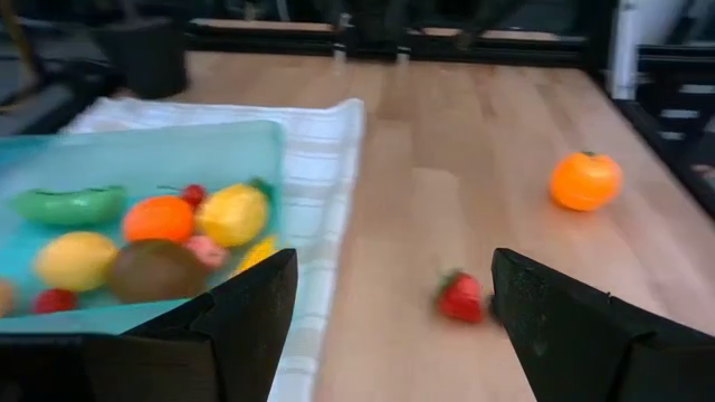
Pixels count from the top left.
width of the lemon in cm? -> It measures about 5.4 centimetres.
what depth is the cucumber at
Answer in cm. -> Estimated at 30.0 centimetres.
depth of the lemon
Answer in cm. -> The depth is 27.4 centimetres.
